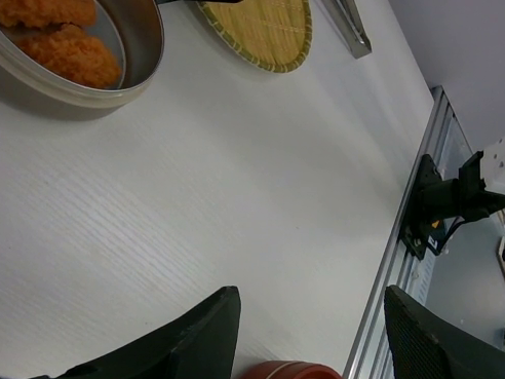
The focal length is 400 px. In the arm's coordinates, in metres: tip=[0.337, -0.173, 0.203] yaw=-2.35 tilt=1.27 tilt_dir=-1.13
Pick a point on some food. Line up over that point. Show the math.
Food: at (71, 53)
Going straight down, the gripper lands at: (109, 317)
Offset right in the picture ≈ -0.058 m
Offset up in the picture ≈ 0.150 m
Picture right, in the arm's axes = (cos(yaw), sin(yaw)) = (cos(-2.35), sin(-2.35)) = (-0.703, -0.711)
Picture up, in the arm's axes = (-sin(yaw), cos(yaw)) = (0.711, -0.703)
Move = offset right · picture right + offset up · picture up = -0.058 · (-0.703, -0.711) + 0.150 · (0.711, -0.703) = (0.147, -0.064) m
New position = tip + move = (0.337, -0.173) + (0.147, -0.064) = (0.484, -0.237) m
Length of the move = √(0.147² + (-0.064)²) = 0.160 m
Lined up before moving (within 0.02 m)? 0.160 ≥ 0.02, so no
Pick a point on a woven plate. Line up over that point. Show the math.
Woven plate: at (267, 31)
Going straight down, the gripper lands at: (109, 317)
Offset right in the picture ≈ 0.119 m
Offset up in the picture ≈ 0.303 m
Picture right, in the arm's axes = (cos(yaw), sin(yaw)) = (cos(-2.35), sin(-2.35)) = (-0.703, -0.711)
Picture up, in the arm's axes = (-sin(yaw), cos(yaw)) = (0.711, -0.703)
Move = offset right · picture right + offset up · picture up = 0.119 · (-0.703, -0.711) + 0.303 · (0.711, -0.703) = (0.132, -0.298) m
New position = tip + move = (0.337, -0.173) + (0.132, -0.298) = (0.469, -0.471) m
Length of the move = √(0.132² + (-0.298)²) = 0.326 m
Lined up before moving (within 0.02 m)? 0.326 ≥ 0.02, so no
